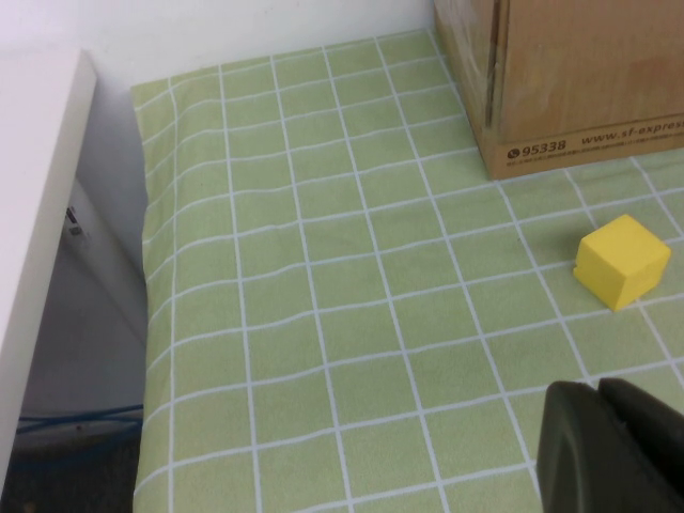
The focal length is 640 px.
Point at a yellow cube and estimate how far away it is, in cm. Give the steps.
Location: (622, 260)
Opposite edges: (588, 234), (652, 289)
Span in pixels = √((652 − 588)² + (289 − 234)²) = 84 px
Real span ≈ 5.3 cm
Depth = focal length × real span ÷ span in pixels = 640 × 5.3 ÷ 84 = 40.4 cm
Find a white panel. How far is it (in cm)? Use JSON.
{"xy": [32, 214], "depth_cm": 47.1}
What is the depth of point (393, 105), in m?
0.551
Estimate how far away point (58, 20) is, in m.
0.590
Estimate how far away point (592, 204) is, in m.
0.452
